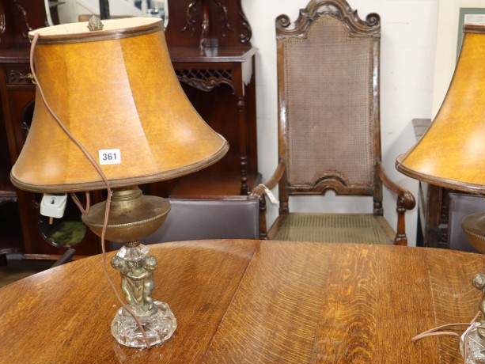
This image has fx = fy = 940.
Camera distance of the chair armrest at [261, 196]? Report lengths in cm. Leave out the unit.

315

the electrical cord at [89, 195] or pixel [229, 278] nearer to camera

electrical cord at [89, 195]

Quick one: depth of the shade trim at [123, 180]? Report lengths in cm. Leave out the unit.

179

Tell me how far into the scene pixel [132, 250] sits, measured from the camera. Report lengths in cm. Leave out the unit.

200

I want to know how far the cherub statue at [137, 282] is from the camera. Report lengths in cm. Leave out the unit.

201

